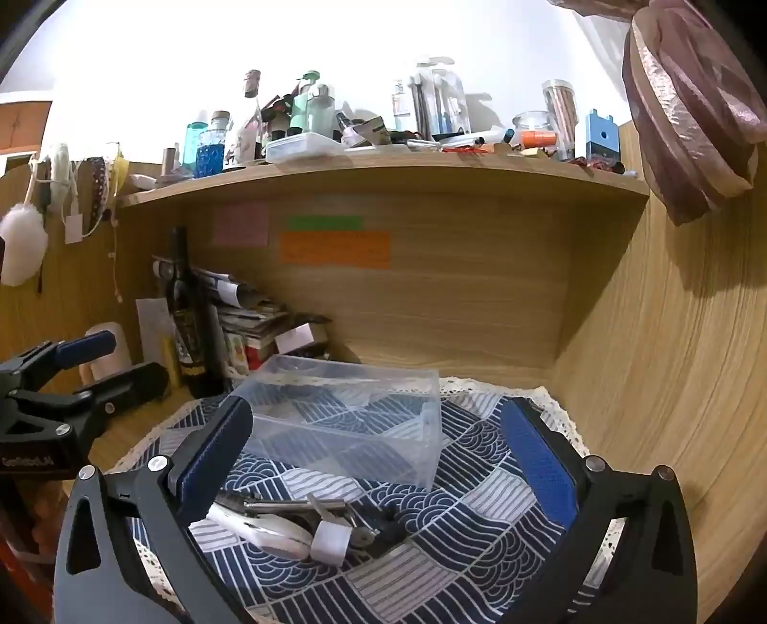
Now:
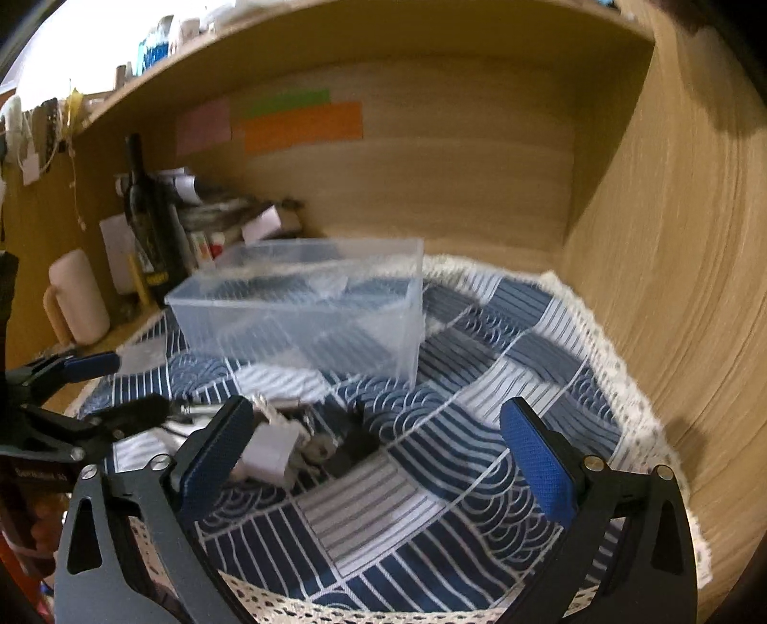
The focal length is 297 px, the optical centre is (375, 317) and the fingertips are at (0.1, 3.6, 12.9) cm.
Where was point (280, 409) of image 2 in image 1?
[329, 508]
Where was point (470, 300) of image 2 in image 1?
[473, 415]
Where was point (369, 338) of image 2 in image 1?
[392, 451]
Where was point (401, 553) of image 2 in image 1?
[428, 605]
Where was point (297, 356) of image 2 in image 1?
[333, 464]
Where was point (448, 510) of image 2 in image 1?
[459, 576]
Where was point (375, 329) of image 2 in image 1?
[397, 444]
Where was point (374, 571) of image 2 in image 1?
[410, 617]
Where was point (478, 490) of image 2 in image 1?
[480, 563]
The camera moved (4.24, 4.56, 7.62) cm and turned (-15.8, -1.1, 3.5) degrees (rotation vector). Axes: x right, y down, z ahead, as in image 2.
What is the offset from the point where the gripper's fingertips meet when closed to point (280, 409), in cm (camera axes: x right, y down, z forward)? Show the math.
In image 1: (329, 508)
Lens distortion: large, but it mostly cancels out here
Corrected for the turn = (329, 508) rotated by (15.8, 1.1, -3.5) degrees = (348, 409)
Parallax in x = 348 - 280 = 68 px
Pixels from centre = 348 - 375 = -27 px
Depth = (focal length * move right - pixels from centre * move ahead) / parallax = (297 * 4.24 - (-27) * 7.62) / 68 = (1259.28 - (-205.74)) / 68 = 1465.02 / 68 = 21.5 cm
Right of the camera: about -7.5 cm
Down from the camera: about 7.2 cm
From the fingertips = (right, down, depth) - fingertips = (-7.5, 7.2, 21.5) - (0.1, 3.6, 12.9) = (-7.6, 3.6, 8.6) cm
Between the fingers? no
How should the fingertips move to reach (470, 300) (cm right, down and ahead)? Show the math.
In image 1: (473, 415)
Lens distortion: too large to triangulate
Depth: about 36.0 cm
Right of the camera: about 11.9 cm
Down from the camera: about -2.2 cm
From the fingertips = (right, down, depth) - fingertips = (11.9, -2.2, 36.0) - (0.1, 3.6, 12.9) = (11.8, -5.8, 23.1) cm
Between the fingers? no
